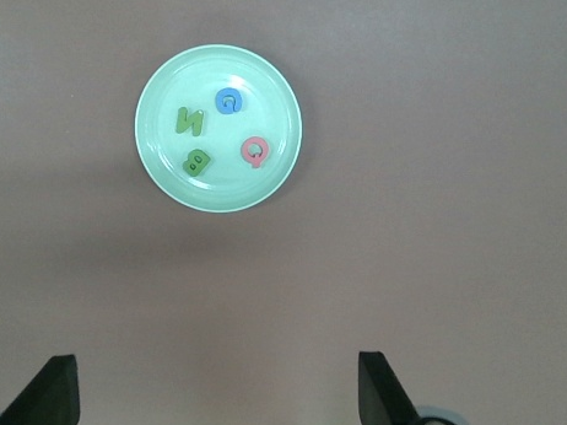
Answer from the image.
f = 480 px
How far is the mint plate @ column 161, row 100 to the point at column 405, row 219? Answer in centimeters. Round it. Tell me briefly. approx 34 centimeters
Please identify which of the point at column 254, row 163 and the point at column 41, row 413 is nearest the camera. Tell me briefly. The point at column 41, row 413 sits closer.
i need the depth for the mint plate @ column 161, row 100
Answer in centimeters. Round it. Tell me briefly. Around 56 centimeters.
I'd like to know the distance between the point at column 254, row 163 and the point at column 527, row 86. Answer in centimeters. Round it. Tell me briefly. 34 centimeters or so.
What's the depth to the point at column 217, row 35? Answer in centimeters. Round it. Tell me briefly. Somewhere near 55 centimeters.
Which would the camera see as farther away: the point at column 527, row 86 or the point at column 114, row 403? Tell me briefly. That would be the point at column 114, row 403.
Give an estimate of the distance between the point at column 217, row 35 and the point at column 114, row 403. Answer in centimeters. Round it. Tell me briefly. They're about 53 centimeters apart.
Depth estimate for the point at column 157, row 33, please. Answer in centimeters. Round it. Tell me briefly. About 55 centimeters.
